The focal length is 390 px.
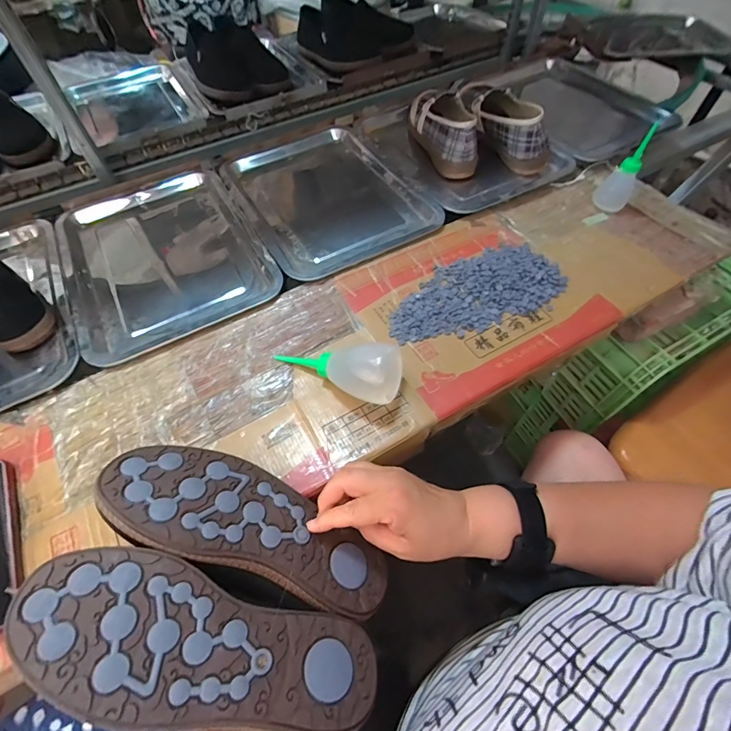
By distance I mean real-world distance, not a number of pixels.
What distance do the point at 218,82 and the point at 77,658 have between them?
1.018 meters

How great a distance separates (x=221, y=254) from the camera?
0.603m

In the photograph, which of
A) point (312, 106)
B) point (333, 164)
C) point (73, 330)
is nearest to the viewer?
point (73, 330)

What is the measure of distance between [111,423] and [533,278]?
0.557 metres

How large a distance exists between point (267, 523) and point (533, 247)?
532mm

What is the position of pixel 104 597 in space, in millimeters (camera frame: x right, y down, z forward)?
(-182, 162, 275)

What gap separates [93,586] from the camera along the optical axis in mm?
278

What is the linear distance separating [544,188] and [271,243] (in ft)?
1.561

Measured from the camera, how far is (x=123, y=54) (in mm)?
1431

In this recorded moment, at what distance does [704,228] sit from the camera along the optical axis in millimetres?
637

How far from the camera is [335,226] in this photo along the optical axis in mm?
636

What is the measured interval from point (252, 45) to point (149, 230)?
0.609 metres

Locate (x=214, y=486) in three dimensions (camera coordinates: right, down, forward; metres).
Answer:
(-0.133, 0.106, 0.346)

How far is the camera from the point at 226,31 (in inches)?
36.57

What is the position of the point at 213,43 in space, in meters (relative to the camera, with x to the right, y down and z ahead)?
(-0.348, -0.736, 0.901)

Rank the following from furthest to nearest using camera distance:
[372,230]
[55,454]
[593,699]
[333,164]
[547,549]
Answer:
1. [333,164]
2. [372,230]
3. [55,454]
4. [547,549]
5. [593,699]

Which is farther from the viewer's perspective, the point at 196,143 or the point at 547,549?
the point at 196,143

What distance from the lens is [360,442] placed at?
0.421 m

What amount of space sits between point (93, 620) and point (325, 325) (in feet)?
1.176

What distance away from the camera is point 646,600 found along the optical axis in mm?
259

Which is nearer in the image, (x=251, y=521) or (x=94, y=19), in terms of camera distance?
(x=251, y=521)

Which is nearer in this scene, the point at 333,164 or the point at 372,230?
the point at 372,230

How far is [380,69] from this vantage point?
0.926 meters
